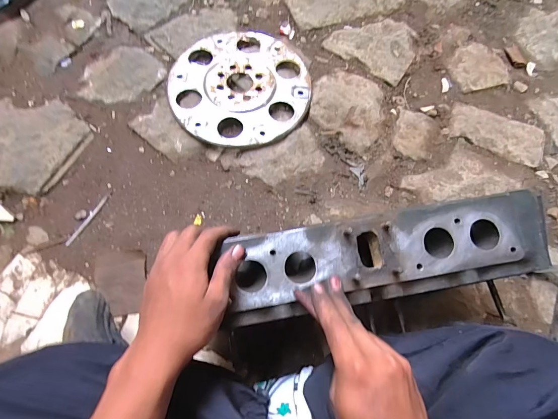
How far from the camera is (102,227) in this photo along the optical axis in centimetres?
54.9

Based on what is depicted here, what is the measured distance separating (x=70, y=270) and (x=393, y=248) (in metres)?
0.48

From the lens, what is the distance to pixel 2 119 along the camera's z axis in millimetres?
574

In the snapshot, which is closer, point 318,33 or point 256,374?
point 256,374

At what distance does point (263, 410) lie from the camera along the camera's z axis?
0.38m

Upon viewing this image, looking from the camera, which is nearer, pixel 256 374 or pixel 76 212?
pixel 256 374

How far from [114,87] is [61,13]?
204mm

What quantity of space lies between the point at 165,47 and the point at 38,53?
226 mm

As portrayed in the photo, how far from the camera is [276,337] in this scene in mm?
497

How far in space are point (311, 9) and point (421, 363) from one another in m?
0.69

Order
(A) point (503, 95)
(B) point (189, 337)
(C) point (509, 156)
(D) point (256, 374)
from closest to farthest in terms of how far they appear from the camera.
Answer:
(B) point (189, 337), (D) point (256, 374), (C) point (509, 156), (A) point (503, 95)

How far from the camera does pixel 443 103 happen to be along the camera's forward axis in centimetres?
68.0

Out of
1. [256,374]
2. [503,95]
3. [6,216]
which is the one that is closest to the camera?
[256,374]

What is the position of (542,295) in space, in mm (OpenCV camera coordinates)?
(437, 143, 555)

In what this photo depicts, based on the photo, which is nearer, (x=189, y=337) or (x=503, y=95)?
(x=189, y=337)

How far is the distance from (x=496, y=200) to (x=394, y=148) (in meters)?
0.26

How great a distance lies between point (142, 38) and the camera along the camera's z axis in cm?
66.1

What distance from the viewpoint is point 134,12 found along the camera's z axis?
2.184 feet

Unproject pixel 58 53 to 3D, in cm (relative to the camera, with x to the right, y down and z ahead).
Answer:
(-40.9, -28.8, 61.9)

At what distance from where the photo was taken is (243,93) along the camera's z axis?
0.62 metres

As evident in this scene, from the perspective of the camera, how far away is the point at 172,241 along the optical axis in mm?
357

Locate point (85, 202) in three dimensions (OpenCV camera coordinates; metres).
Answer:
(-0.323, -0.012, 0.558)

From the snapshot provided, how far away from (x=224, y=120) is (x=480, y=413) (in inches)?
20.97
